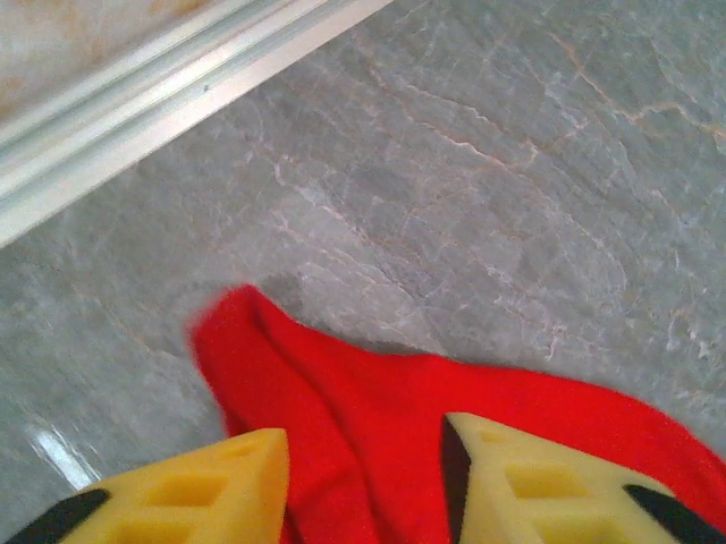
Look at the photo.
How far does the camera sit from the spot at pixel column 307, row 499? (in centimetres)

23.6

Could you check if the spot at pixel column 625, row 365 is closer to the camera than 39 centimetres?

Yep

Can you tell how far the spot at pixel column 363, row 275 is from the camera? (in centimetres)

25.3

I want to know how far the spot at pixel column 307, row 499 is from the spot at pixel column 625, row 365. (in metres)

0.211

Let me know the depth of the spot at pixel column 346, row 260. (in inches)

9.9

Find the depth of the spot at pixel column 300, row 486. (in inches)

9.2

